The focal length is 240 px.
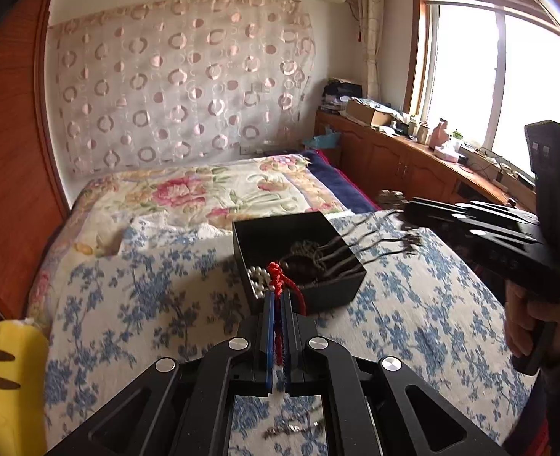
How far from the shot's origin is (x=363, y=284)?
30.3cm

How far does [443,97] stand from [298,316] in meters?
2.156

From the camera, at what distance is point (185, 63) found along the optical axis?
1.419m

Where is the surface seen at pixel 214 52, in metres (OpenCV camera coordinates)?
(-0.521, -1.417, 1.449)

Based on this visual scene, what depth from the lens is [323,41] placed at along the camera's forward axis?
167.4 cm

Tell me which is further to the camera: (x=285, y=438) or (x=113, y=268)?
(x=113, y=268)

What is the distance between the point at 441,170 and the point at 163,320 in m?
1.458

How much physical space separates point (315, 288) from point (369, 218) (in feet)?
0.879

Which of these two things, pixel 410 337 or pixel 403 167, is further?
pixel 403 167

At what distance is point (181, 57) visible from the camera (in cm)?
137.0

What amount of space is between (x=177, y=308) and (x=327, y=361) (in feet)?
0.764

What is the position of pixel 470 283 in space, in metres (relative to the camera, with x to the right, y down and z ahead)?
(0.339, 0.094, 0.306)

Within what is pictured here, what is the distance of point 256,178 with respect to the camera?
3.945ft

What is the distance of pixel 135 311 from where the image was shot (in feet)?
0.770

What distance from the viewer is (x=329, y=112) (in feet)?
6.534

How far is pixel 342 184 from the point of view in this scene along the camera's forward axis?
120.8 centimetres

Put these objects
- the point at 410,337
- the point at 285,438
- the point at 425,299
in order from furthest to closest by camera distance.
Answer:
1. the point at 425,299
2. the point at 410,337
3. the point at 285,438
